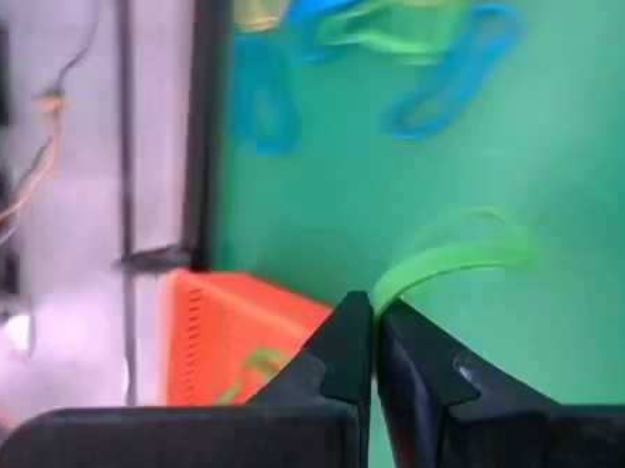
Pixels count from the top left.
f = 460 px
The distance from the camera to the orange basket at (237, 347) is thirty-four centimetres.
The distance from the camera to the spot at (454, 296) is twenty-four centimetres.
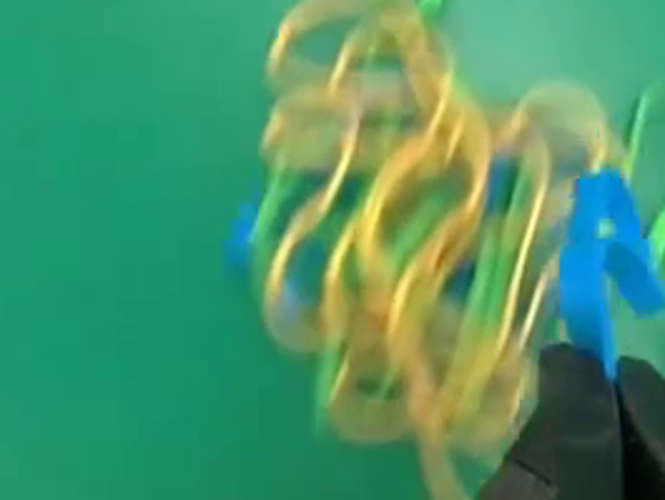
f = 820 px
The distance from the camera to the spot at (199, 56) is twenty-six centimetres.
The distance from the camera to the spot at (106, 453) is twenty-five centimetres.
